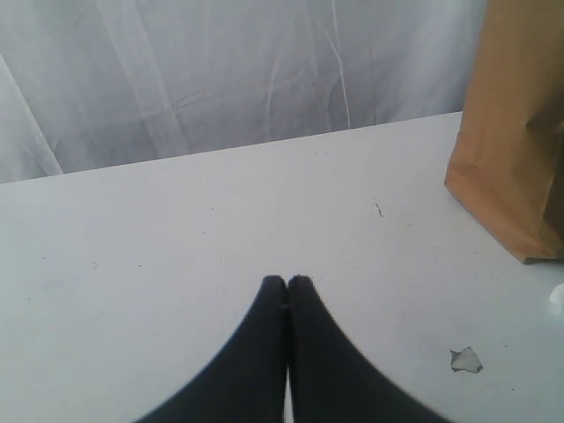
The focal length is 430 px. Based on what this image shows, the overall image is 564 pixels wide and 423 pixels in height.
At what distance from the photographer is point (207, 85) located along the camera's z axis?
2.385 feet

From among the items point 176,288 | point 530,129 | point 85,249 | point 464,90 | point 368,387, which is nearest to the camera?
point 368,387

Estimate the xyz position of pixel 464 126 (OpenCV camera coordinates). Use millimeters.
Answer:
(178, -63, 421)

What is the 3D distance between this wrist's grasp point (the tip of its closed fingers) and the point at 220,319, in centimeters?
25.9

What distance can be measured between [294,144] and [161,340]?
0.41 m

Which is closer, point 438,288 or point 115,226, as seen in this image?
point 438,288

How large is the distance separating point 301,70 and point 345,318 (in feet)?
1.56

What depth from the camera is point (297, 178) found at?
0.58 m

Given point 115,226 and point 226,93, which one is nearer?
point 115,226

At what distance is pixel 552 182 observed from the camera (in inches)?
12.84

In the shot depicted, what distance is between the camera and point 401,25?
66.9 cm

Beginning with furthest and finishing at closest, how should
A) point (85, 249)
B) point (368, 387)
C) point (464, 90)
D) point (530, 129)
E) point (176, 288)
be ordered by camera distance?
point (464, 90), point (85, 249), point (176, 288), point (530, 129), point (368, 387)

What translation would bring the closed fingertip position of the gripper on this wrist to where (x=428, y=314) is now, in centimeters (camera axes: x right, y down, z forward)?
(11.1, 6.1, 21.1)

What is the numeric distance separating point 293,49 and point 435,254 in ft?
1.41

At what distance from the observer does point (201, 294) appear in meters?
0.39

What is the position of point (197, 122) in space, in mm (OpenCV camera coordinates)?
(-145, -121, 763)

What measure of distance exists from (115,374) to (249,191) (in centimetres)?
28.6

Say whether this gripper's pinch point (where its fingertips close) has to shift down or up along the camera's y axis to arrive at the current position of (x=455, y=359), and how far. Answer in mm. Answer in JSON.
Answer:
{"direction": "down", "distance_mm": 80}

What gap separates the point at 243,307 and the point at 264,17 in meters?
0.47

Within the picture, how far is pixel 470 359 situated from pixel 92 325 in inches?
11.92

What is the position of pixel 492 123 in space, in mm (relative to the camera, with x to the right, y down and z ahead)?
(177, -57, 367)

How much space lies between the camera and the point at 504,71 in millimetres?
337

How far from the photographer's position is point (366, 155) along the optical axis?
1.987ft

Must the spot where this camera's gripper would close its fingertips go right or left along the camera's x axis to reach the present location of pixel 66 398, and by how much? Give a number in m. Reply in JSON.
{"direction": "left", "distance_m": 0.155}

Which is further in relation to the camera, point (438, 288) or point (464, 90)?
point (464, 90)

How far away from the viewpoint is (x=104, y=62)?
0.70m

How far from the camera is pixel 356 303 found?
352 millimetres
